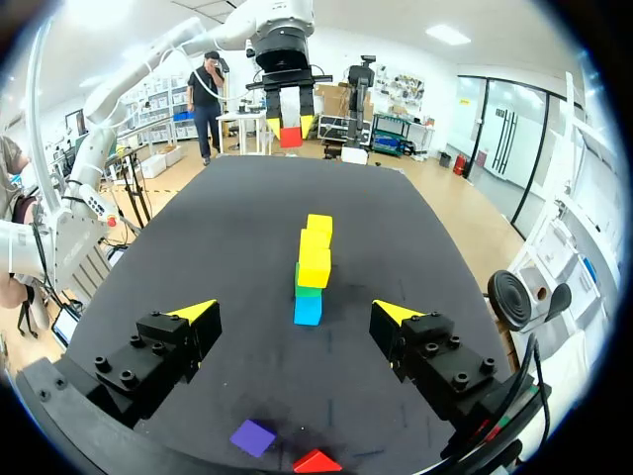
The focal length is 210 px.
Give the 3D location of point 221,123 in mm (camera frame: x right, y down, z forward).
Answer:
(-925, -1213, 2022)

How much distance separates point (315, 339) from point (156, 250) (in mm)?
306

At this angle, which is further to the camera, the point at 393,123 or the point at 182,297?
the point at 393,123

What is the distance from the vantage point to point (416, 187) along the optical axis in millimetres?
2518

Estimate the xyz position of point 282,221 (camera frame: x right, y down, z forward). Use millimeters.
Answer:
(-40, -17, 407)

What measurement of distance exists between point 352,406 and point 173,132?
16.509 feet

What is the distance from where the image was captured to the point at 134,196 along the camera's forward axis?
3.937 ft

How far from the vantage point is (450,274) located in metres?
0.309

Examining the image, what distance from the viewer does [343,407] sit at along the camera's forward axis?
0.155 m

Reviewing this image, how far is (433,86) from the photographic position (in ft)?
10.027

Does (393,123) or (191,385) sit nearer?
(191,385)

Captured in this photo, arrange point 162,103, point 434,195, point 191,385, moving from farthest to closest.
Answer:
1. point 162,103
2. point 434,195
3. point 191,385

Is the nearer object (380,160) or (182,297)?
(182,297)

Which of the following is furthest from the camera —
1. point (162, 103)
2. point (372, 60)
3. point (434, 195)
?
point (162, 103)

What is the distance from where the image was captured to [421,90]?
125.42 inches

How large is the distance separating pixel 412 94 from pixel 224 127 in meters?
4.006

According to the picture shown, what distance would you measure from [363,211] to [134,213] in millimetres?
2217

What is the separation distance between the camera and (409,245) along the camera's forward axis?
0.369 meters

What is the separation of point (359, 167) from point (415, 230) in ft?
1.129

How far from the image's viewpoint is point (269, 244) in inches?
13.78

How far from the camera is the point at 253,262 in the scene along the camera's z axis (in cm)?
31.5

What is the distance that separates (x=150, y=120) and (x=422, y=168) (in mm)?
5973

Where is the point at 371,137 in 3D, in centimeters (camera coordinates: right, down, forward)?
(130.4, -176.8, 354.8)
